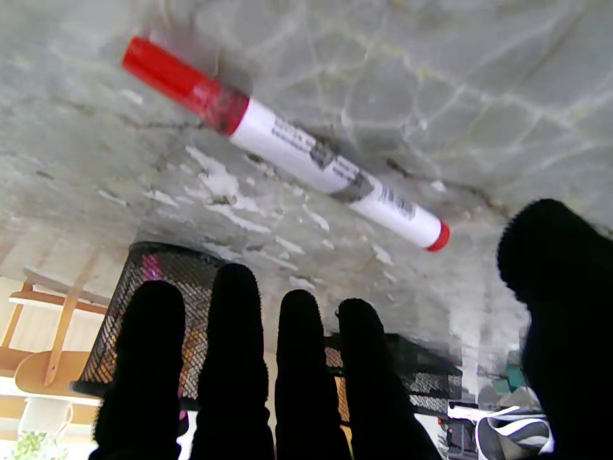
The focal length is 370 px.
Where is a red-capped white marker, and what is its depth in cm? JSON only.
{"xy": [234, 114], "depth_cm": 10.6}
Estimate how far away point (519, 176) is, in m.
0.13
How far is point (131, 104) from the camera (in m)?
0.13
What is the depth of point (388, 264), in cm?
21.9
